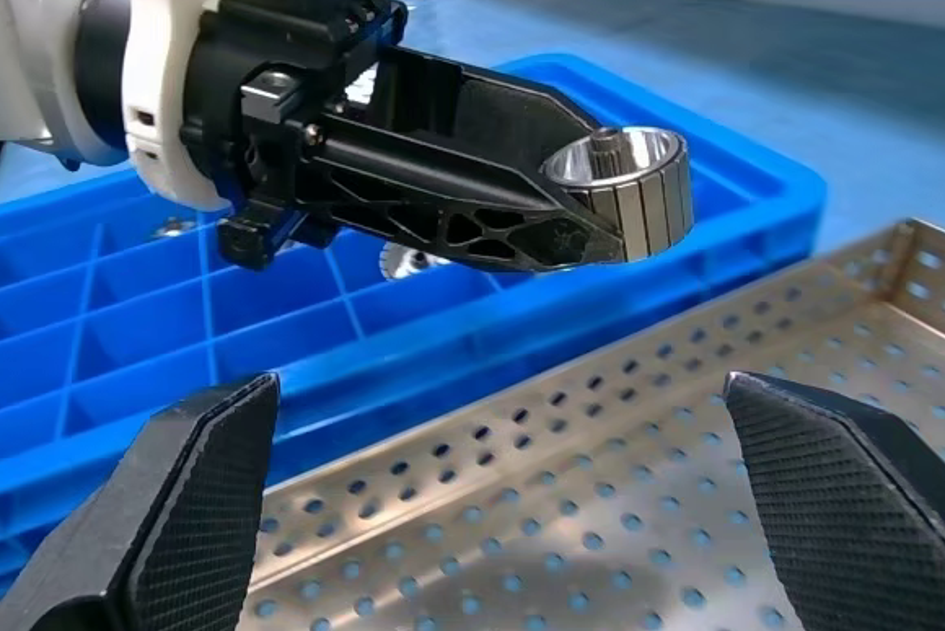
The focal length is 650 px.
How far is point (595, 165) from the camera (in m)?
0.149
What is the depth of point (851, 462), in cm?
7.4
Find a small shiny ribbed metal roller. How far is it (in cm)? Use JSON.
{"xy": [626, 173], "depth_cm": 14.3}
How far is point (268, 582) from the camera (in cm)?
21.0
